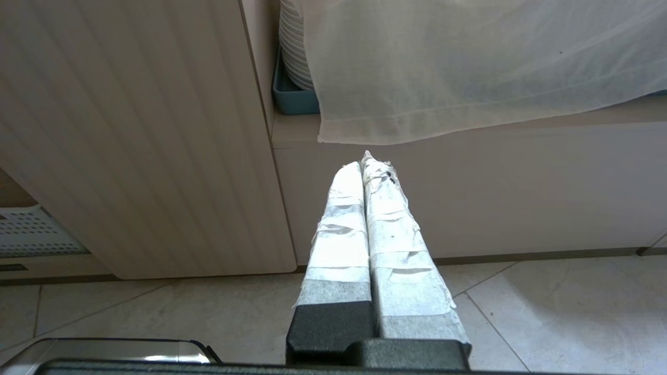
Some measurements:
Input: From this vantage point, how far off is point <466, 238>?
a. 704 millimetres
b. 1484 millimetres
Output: a.
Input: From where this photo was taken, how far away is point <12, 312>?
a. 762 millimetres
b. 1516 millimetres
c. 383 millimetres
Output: a.
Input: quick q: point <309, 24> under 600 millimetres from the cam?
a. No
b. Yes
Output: b.
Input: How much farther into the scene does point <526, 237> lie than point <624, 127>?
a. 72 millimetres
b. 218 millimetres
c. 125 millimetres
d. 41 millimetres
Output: b.
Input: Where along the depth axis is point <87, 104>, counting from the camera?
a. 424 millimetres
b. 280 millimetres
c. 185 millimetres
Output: a.
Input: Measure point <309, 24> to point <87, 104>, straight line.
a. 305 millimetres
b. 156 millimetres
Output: a.
